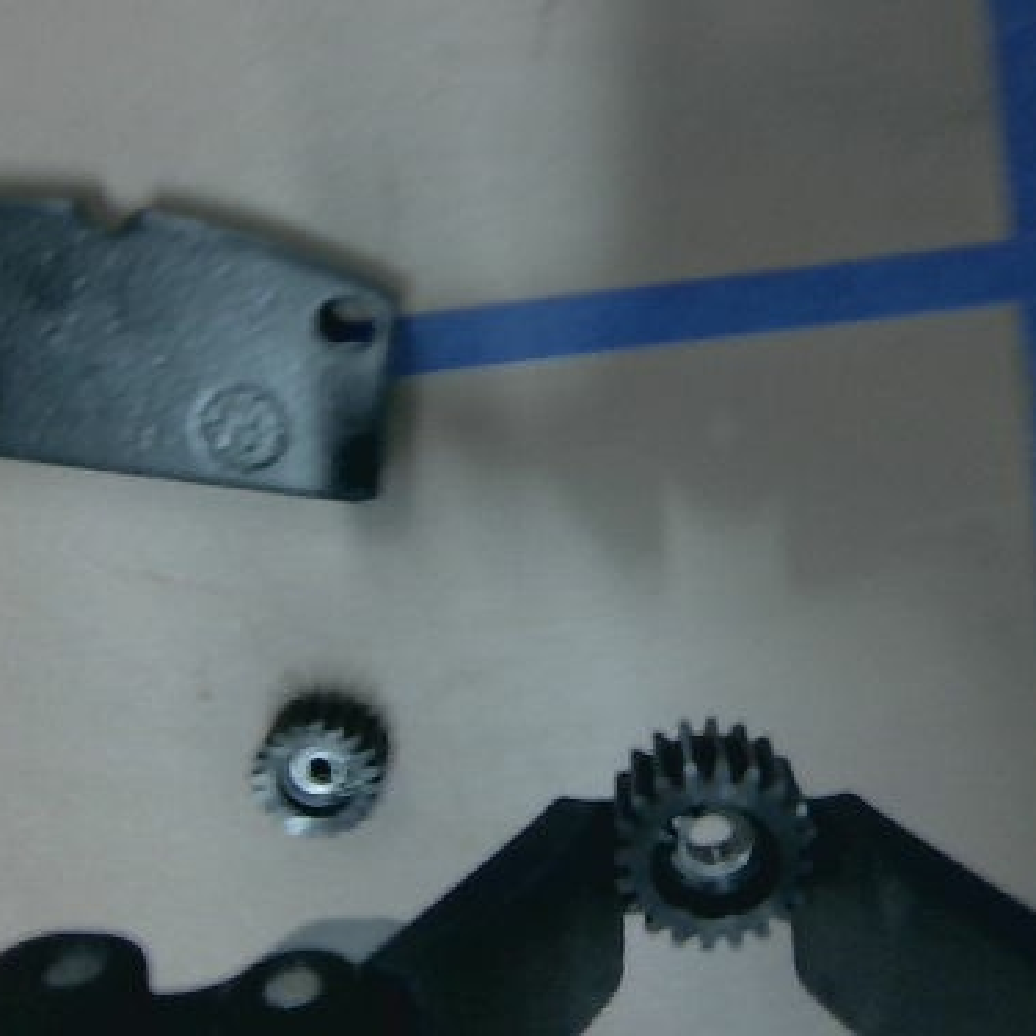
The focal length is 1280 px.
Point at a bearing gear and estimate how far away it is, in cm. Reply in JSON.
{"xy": [712, 814], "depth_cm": 14.1}
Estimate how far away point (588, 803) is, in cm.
13.5
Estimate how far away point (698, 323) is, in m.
0.204
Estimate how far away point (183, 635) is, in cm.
21.5
